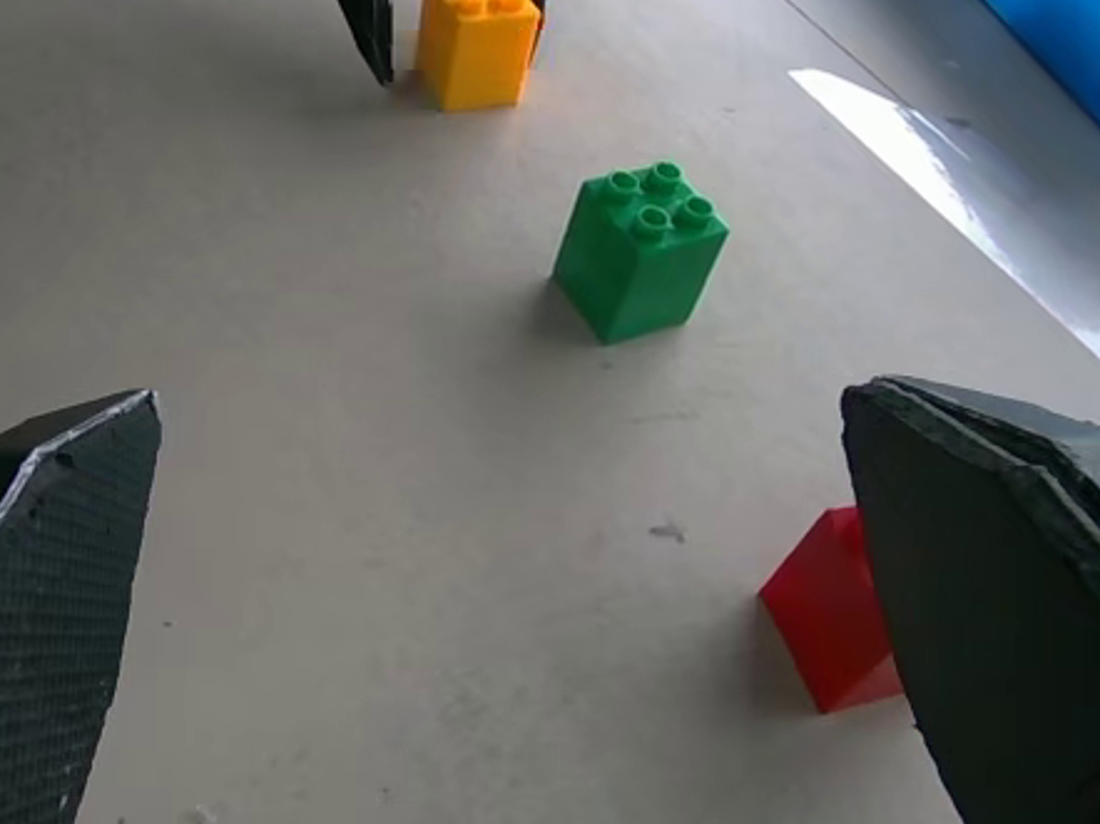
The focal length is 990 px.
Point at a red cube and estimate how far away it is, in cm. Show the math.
Pixel: (837, 611)
Endpoints: (805, 535), (846, 707)
Apparent size = sqrt((846 - 805)**2 + (707 - 535)**2) = 177 px
Actual size ~ 3.6 cm
Distance from the camera = focal length * actual size / apparent size = 990 * 3.6 / 177 = 20.1 cm
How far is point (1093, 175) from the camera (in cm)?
37.7
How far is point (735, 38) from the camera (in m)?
0.41
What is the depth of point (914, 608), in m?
0.09
